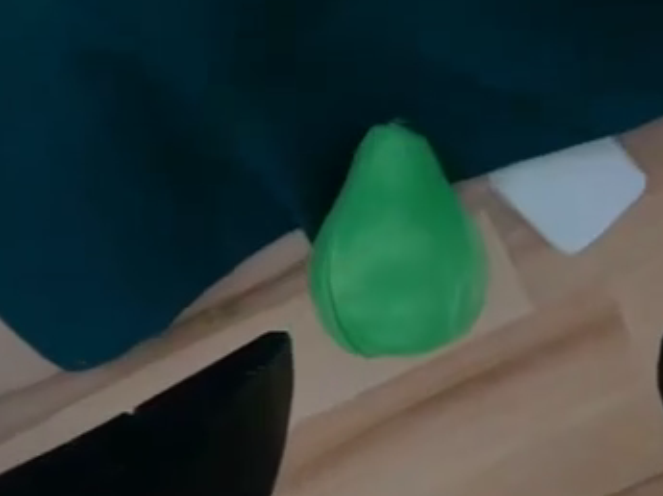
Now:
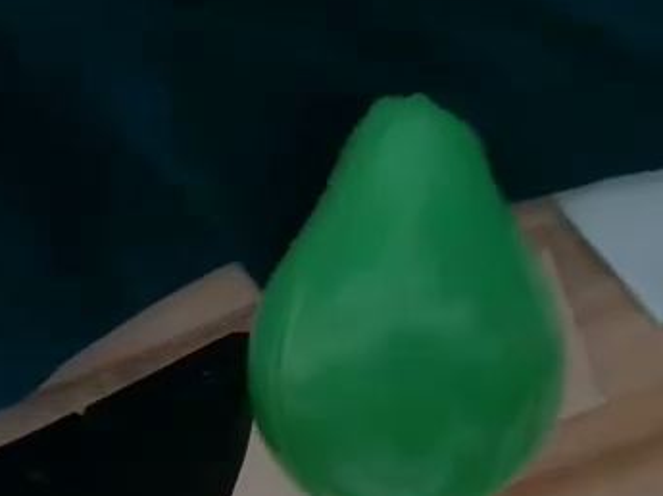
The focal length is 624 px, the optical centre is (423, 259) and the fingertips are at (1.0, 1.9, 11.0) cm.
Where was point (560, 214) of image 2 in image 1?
[490, 187]
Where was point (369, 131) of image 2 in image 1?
[373, 148]
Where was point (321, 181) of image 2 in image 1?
[347, 176]
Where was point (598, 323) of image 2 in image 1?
[524, 257]
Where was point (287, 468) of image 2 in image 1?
[344, 345]
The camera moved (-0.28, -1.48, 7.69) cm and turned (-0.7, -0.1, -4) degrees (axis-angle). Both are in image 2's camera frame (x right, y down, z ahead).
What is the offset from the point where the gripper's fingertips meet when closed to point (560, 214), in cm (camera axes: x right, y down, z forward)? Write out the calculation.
Match in image 1: (490, 187)
Lens distortion: small
With the camera's turn undone = (490, 187) rotated by (0.7, 0.1, 4) degrees = (496, 184)
Disparity in x = 496 - 560 = -64 px
Pixels from centre = 496 - 423 = 73 px
Depth = (focal length * move right - pixels from centre * move ahead) / disparity = (624 * (-0.28) - 73 * 7.69) / (-64) = (-174.72 - 561.37) / (-64) = -736.09 / (-64) = 11.5 cm
Right of the camera = (x - centre x) * depth / focal length = (560 - 423) * 11.5 / 624 = 2.5 cm
Down from the camera = (y - centre y) * depth / focal length = (214 - 259) * 11.5 / 624 = -0.8 cm
Offset = (right, down, depth) - fingertips = (2.5, -0.8, 11.5) - (1.0, 1.9, 11.0) = (1.5, -2.7, 0.5) cm
Between the fingers? no
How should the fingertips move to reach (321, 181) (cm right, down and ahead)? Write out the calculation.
Match in image 1: (347, 176)
Lens distortion: small
With the camera's turn undone = (347, 176) rotated by (0.7, 0.1, 4) degrees = (354, 163)
Disparity in x = 354 - 321 = 33 px
Pixels from centre = 354 - 423 = -69 px
Depth = (focal length * move right - pixels from centre * move ahead) / disparity = (624 * (-0.28) - (-69) * 7.69) / 33 = (-174.72 - (-530.61)) / 33 = 355.89 / 33 = 10.8 cm
Right of the camera = (x - centre x) * depth / focal length = (321 - 423) * 10.8 / 624 = -1.8 cm
Down from the camera = (y - centre y) * depth / focal length = (181 - 259) * 10.8 / 624 = -1.4 cm
Offset = (right, down, depth) - fingertips = (-1.8, -1.4, 10.8) - (1.0, 1.9, 11.0) = (-2.8, -3.3, -0.2) cm
Between the fingers? no
